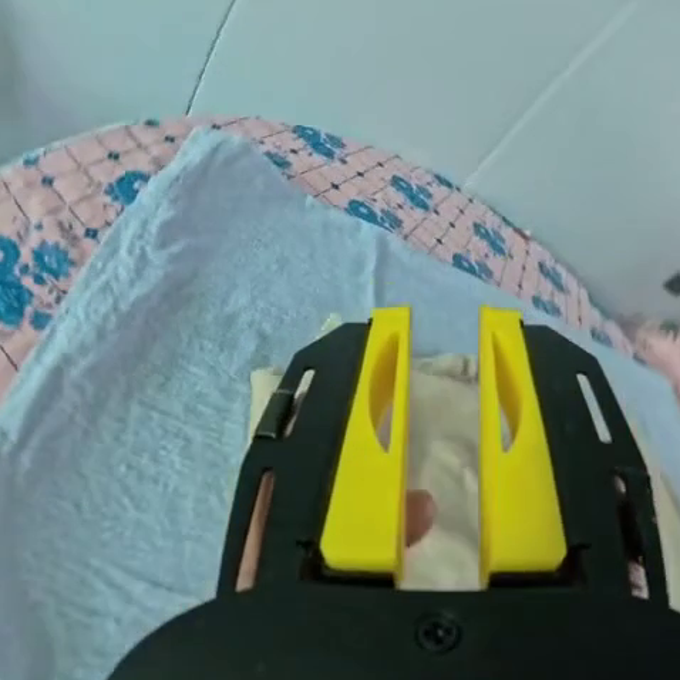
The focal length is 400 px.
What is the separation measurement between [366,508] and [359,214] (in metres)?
0.602

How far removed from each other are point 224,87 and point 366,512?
34.11 inches

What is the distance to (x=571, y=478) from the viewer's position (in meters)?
0.066

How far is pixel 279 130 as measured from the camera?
26.18 inches

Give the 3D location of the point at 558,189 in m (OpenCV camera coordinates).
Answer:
(0.560, -0.398, 0.894)

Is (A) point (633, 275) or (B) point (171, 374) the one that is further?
(A) point (633, 275)

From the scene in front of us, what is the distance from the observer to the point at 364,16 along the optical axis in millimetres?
586

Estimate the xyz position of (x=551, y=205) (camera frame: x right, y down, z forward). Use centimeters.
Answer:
(56.0, -36.7, 93.7)

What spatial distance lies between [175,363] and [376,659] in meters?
0.338

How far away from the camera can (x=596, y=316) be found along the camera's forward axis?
0.879 metres

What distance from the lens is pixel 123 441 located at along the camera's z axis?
0.292 metres

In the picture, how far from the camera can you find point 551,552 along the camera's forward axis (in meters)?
0.057

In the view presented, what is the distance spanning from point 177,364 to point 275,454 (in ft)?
0.979

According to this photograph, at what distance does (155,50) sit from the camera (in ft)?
2.049

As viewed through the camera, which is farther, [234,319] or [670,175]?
[670,175]

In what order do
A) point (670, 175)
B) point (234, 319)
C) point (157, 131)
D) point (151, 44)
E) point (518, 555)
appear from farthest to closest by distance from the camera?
point (670, 175) > point (151, 44) > point (157, 131) > point (234, 319) > point (518, 555)

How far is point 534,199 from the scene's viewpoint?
36.43 inches

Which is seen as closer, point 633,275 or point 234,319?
point 234,319

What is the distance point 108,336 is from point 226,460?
0.141 m

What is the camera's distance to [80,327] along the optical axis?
0.305m

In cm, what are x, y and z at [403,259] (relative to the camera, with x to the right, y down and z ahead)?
(9.4, -12.2, 59.3)

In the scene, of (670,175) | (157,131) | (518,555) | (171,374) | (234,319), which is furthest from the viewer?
(670,175)

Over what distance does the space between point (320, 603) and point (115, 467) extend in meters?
0.287
